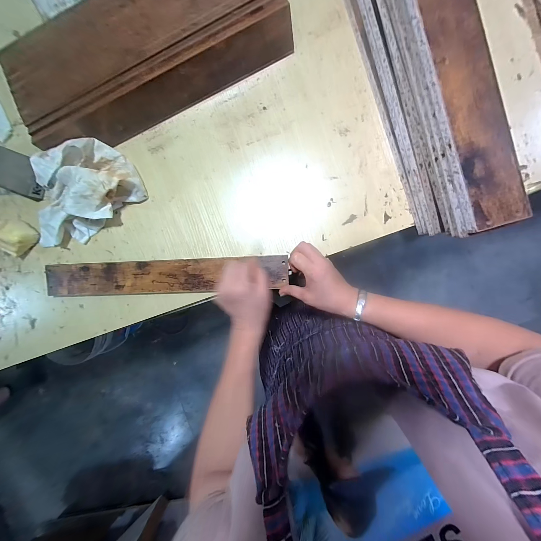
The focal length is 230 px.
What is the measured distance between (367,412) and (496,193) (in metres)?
0.280

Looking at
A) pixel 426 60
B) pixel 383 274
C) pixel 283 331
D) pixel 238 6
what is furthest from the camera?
pixel 383 274

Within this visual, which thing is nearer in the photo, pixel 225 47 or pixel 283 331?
pixel 225 47

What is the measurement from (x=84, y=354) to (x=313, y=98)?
1.408 m

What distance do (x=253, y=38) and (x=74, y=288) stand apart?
21.03 inches

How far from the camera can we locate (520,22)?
1.229 feet

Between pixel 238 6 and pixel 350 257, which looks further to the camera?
pixel 350 257

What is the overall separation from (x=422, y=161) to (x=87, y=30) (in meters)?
0.560

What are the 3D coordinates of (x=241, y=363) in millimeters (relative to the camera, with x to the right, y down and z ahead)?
(-45, 144, 354)

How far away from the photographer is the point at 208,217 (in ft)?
1.408

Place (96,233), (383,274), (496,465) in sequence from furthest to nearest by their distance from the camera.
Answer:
(383,274) → (96,233) → (496,465)

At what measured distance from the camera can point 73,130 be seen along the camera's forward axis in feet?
1.259

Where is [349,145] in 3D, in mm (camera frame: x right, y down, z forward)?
(138, -219, 400)

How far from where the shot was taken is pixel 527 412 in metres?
0.163

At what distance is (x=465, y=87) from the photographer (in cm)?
25.8

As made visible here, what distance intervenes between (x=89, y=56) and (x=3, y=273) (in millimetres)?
431

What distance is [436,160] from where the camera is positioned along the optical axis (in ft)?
0.984

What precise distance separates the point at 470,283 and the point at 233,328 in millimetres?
1551

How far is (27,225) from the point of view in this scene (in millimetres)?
439

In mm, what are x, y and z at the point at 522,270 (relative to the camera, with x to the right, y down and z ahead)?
(1418, 2, 1287)

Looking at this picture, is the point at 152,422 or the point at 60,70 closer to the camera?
the point at 60,70

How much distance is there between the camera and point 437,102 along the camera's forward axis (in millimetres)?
269

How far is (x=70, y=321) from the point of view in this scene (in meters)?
0.473
